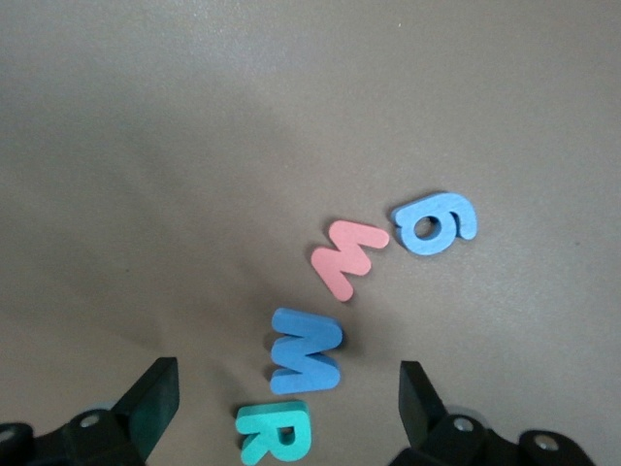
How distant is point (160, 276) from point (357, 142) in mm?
106

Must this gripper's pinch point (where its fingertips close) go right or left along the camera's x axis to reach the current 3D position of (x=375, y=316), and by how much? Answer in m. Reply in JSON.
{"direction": "right", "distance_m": 0.039}

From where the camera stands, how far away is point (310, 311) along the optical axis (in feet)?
0.56

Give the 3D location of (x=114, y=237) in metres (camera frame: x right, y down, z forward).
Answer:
(-0.089, 0.000, 0.167)

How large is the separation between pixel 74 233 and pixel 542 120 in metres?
0.21

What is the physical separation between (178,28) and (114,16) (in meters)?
0.03

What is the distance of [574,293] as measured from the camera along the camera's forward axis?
16.9 cm

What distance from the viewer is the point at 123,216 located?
166 millimetres

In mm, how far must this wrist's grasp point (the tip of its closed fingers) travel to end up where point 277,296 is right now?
36

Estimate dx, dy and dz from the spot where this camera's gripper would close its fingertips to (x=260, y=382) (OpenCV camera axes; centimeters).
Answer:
(-1.4, 0.5, 1.1)

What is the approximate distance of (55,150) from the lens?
0.16 m

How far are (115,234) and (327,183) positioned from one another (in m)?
0.10

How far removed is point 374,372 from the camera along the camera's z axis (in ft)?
0.57

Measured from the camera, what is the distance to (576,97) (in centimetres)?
15.8

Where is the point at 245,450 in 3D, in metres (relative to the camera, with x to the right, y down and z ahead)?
(-0.031, 0.098, 0.172)

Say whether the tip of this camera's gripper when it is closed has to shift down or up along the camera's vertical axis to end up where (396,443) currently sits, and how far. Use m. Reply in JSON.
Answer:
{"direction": "down", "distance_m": 0.036}

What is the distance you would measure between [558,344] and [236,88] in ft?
0.60

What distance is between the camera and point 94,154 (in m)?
0.16

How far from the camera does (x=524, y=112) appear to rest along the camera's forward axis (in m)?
0.16

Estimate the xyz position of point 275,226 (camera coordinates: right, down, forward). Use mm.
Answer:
(-17, -5, 166)

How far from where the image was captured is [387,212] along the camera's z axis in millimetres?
165

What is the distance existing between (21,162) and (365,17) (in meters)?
0.16
